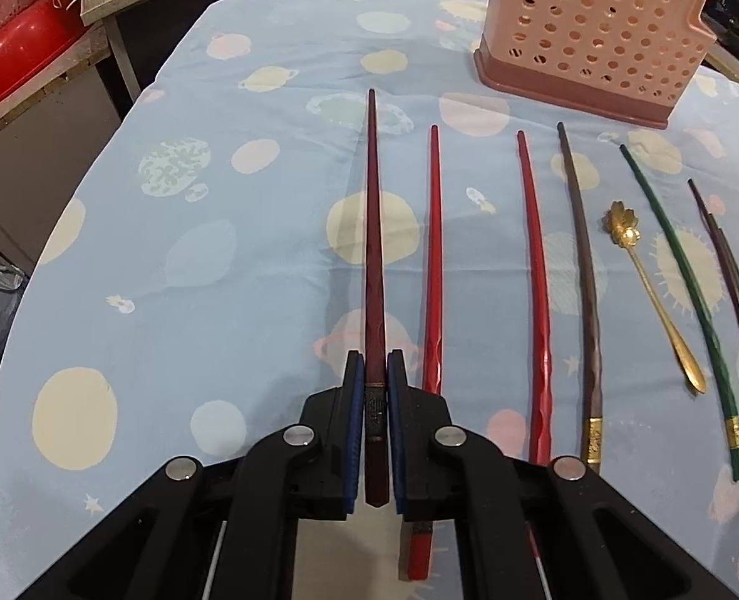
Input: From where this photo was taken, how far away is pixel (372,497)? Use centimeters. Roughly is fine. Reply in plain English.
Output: The range from the camera to pixel (372,497) is 11 cm.
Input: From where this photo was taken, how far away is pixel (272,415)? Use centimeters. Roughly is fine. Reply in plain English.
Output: The range from the camera to pixel (272,415) is 15 cm.
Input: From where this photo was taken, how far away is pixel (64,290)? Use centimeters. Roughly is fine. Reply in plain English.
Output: The range from the camera to pixel (64,290) is 17 cm.
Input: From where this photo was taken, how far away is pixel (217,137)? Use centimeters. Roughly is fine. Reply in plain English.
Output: The range from the camera to pixel (217,137) is 22 cm.
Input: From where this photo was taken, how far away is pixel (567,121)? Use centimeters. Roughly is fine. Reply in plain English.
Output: The range from the camera to pixel (567,121) is 23 cm.
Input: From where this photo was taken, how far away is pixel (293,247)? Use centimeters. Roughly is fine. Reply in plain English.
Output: The range from the camera to pixel (293,247) is 18 cm.
